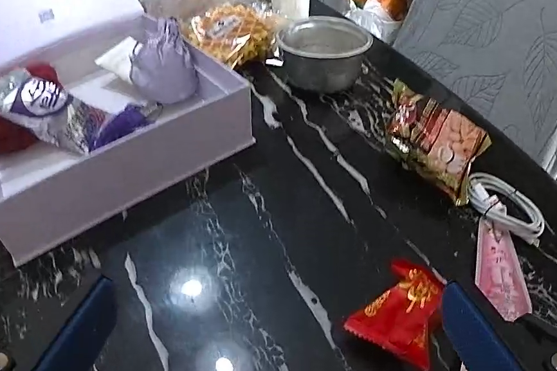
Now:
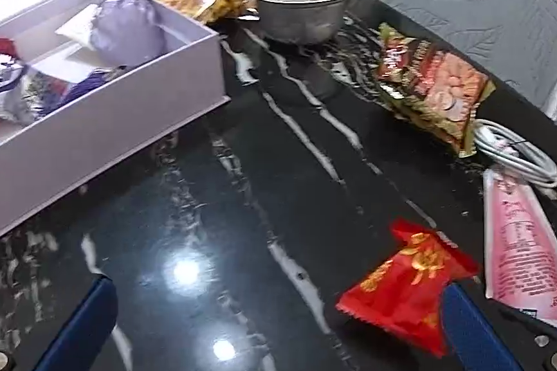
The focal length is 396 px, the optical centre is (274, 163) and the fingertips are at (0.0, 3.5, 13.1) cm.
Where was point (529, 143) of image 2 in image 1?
[519, 193]
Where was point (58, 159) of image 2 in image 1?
[102, 187]
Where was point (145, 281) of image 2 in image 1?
[179, 298]
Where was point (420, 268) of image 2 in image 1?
[412, 299]
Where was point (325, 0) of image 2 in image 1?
[345, 55]
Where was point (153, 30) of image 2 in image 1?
[189, 72]
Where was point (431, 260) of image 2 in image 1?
[422, 293]
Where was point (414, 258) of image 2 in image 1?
[408, 291]
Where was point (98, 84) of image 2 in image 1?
[138, 121]
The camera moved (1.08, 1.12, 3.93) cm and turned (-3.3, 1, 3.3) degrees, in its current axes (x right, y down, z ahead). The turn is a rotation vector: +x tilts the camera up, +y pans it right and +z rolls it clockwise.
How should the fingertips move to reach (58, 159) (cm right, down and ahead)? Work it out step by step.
In image 1: (102, 187)
Lens distortion: too large to triangulate
Depth ≈ 22.0 cm
Right of the camera ≈ -13.4 cm
Down from the camera ≈ -0.3 cm
Offset = (right, down, depth) - fingertips = (-13.4, -0.3, 22.0) - (0.0, 3.5, 13.1) = (-13.4, -3.8, 8.9) cm
Is that point where the fingertips would close? no
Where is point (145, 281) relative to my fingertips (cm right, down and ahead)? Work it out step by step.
In image 1: (179, 298)
Lens distortion: too large to triangulate
Depth ≈ 19.4 cm
Right of the camera ≈ -6.8 cm
Down from the camera ≈ 6.2 cm
Offset = (right, down, depth) - fingertips = (-6.8, 6.2, 19.4) - (0.0, 3.5, 13.1) = (-6.8, 2.7, 6.3) cm
Is that point where the fingertips would close? no
